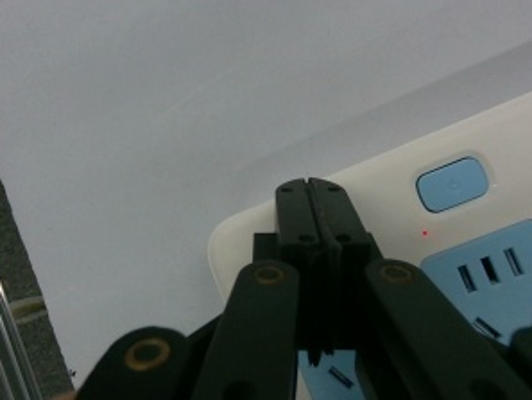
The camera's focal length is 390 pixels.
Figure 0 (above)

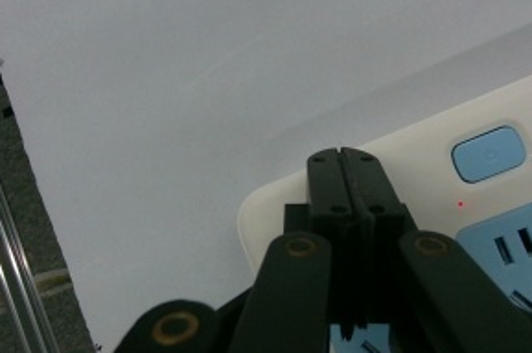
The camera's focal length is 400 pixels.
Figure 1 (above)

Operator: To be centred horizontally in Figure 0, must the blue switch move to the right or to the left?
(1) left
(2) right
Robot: (1) left
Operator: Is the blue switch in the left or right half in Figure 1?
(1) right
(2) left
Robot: (1) right
